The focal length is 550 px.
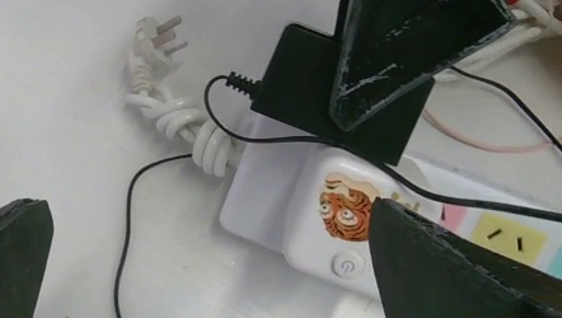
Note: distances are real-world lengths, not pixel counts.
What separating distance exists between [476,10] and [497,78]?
229 mm

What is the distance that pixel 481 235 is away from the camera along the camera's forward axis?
276mm

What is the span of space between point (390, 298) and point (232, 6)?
322 mm

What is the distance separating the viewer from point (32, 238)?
13.3cm

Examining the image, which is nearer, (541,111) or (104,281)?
(104,281)

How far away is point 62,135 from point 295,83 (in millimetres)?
188

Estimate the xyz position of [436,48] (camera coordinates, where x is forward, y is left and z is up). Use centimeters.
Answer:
(22.4, -5.8, 4.3)

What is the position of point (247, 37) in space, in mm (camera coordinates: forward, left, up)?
(404, 28, 88)

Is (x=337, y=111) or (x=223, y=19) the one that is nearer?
(x=337, y=111)

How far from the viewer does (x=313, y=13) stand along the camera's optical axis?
0.418 metres

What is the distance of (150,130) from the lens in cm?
37.1

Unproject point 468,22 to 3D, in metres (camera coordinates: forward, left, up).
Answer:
(0.217, -0.068, 0.051)

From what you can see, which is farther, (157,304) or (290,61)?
(157,304)

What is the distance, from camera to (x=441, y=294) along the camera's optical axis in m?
0.107

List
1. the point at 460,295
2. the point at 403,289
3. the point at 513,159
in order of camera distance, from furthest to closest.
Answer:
1. the point at 513,159
2. the point at 403,289
3. the point at 460,295

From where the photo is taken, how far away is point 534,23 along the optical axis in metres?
0.409

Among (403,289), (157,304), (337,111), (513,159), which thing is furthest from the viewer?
(513,159)

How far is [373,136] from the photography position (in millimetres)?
258

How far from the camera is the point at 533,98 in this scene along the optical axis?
426 mm

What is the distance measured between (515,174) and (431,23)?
21.7 centimetres

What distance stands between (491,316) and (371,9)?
0.153 meters

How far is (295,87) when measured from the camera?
255mm
